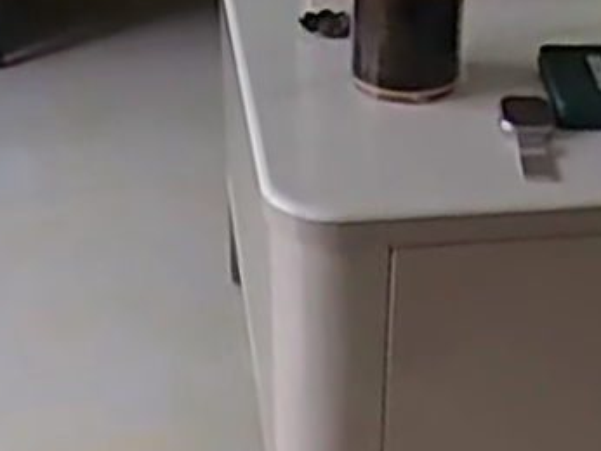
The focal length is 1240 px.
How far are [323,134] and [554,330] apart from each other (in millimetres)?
350

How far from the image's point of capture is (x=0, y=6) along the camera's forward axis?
7.002 feet

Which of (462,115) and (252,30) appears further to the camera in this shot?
(252,30)

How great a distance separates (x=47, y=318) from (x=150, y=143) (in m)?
0.651

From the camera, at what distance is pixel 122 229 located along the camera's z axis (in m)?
1.785

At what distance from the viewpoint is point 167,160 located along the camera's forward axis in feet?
7.339

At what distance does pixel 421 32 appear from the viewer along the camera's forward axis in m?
0.908

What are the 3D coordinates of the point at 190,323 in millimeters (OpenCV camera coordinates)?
(-147, 132, 1666)

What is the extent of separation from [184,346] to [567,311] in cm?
54.4

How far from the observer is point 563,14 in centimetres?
118.7

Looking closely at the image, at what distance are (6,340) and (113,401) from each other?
16.4 centimetres

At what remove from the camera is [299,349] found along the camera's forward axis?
0.878 metres

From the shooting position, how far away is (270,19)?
1.200m

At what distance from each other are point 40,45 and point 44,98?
0.307ft

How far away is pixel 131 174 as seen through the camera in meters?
2.262

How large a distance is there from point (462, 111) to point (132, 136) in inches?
55.69

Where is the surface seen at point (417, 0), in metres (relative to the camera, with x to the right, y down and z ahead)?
(0.084, -0.161, 0.890)

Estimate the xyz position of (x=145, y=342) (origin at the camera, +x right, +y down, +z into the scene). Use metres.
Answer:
(-0.204, 0.155, 1.638)

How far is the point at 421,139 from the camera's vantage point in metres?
0.885
